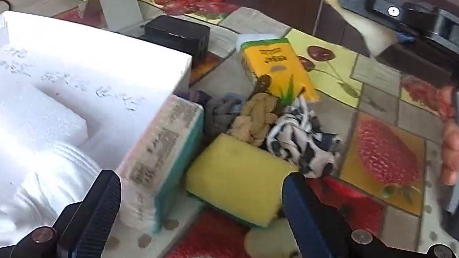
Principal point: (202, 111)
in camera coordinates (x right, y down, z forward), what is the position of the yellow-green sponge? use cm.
(2.3, 4.5, 17.3)

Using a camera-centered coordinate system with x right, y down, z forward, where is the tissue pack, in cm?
(-2.1, 2.8, 16.4)

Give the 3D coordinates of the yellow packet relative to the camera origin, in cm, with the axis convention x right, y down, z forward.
(6.7, -3.1, 25.2)

